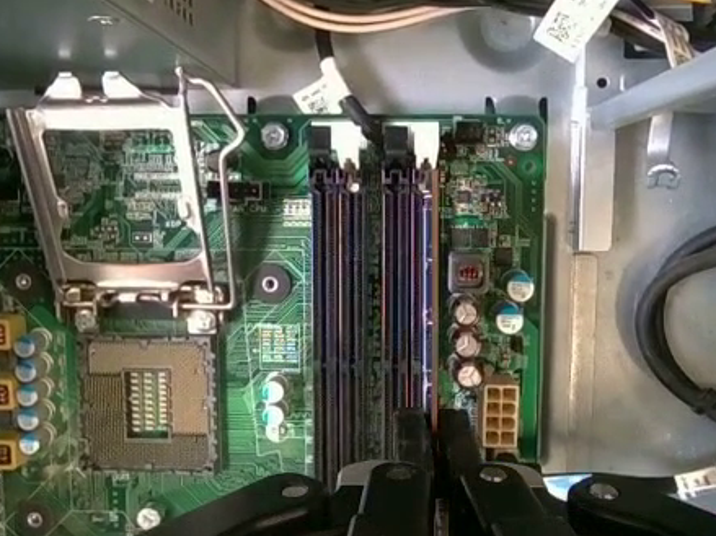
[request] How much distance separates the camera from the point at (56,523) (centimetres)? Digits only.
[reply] 20.5
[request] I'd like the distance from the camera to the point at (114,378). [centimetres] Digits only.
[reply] 19.6
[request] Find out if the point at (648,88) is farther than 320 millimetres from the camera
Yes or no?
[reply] no
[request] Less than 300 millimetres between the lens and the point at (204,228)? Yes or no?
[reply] yes
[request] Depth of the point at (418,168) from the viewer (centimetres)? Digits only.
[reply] 17.4
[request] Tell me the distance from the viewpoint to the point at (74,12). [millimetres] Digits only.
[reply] 116
